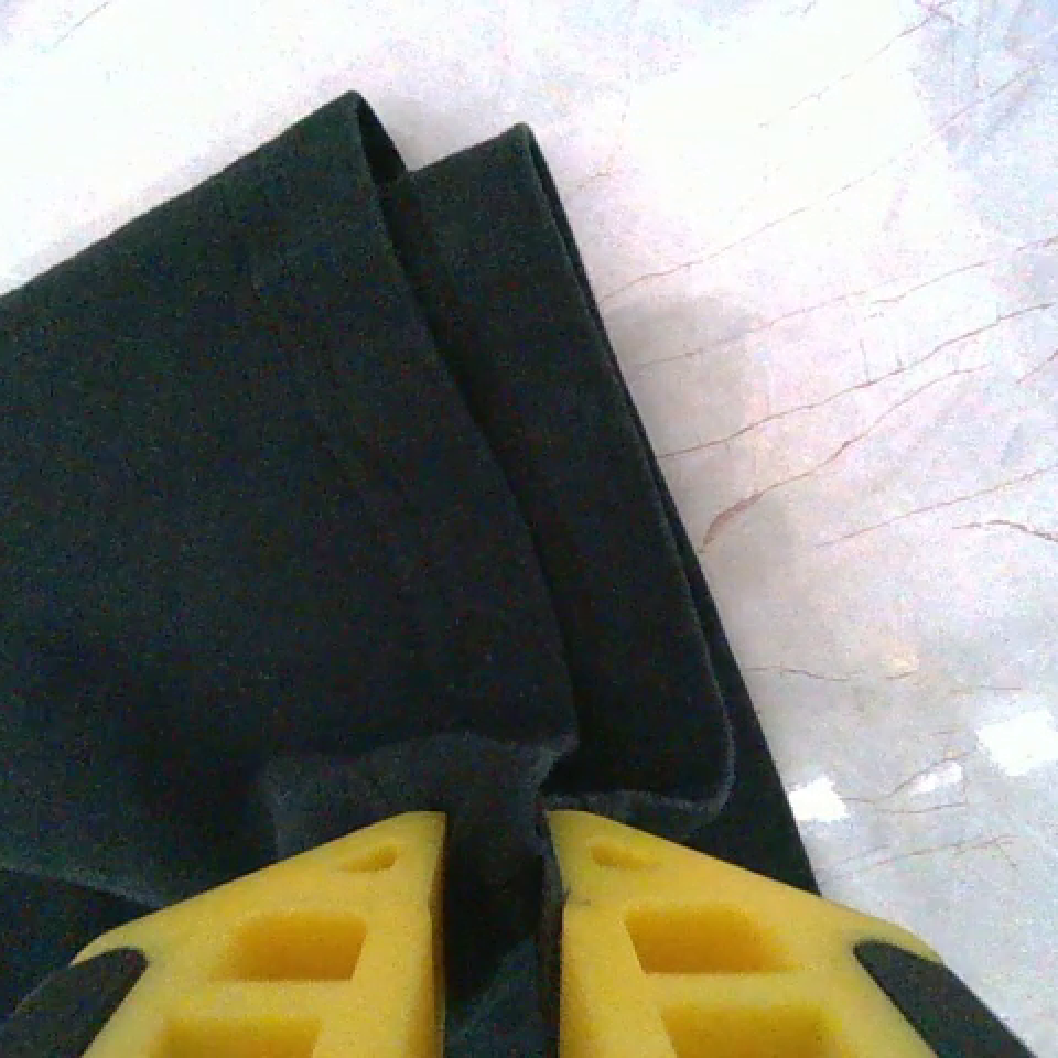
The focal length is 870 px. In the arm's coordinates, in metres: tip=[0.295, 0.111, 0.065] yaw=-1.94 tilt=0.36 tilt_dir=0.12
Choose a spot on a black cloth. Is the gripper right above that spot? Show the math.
Black cloth: pixel (261, 538)
Going straight down, the gripper lands at: (492, 858)
Gap right in the image ~ -0.042 m
Gap up in the image ~ 0.029 m
Image right, in the arm's axes = (cos(yaw), sin(yaw)) = (cos(-1.94), sin(-1.94)) = (-0.361, -0.933)
Image up, in the arm's axes = (-sin(yaw), cos(yaw)) = (0.933, -0.361)
Move = gap right * image right + gap up * image up = -0.042 * (-0.361, -0.933) + 0.029 * (0.933, -0.361) = (0.042, 0.029) m
New position = tip + move = (0.295, 0.111) + (0.042, 0.029) = (0.337, 0.140) m
Length of the move = sqrt(0.042**2 + 0.029**2) = 0.051 m
Lined up (within 0.02 m)? 0.051 >= 0.02, so no
